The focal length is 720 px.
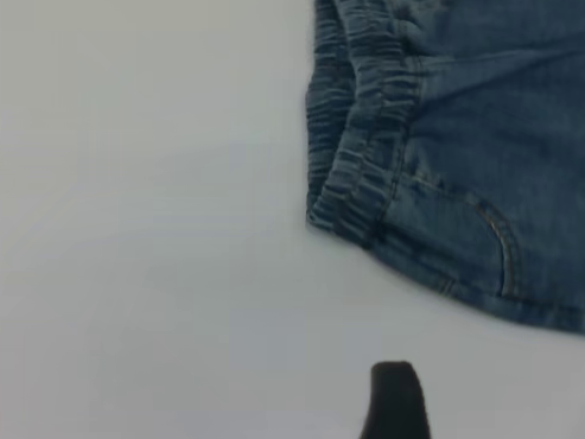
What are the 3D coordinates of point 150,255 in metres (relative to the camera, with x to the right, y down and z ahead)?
(-0.087, 0.022, 0.446)

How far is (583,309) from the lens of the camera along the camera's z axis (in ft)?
1.332

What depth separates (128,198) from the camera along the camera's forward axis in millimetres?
463

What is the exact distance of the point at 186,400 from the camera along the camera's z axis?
1.311ft

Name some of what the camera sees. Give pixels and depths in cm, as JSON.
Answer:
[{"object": "waistband", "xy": [358, 110], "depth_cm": 45.2}]

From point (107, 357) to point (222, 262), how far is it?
87mm

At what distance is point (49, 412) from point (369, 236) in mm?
205

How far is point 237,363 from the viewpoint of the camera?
41.1 cm

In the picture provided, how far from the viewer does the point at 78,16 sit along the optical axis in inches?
20.29

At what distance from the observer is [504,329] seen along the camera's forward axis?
0.418m

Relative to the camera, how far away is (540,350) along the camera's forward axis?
411 millimetres

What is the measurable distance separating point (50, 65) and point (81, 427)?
0.806 ft

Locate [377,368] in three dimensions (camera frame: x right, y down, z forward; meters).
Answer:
(0.048, 0.084, 0.405)

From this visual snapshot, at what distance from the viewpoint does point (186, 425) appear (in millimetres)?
392

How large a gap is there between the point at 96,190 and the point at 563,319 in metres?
0.292
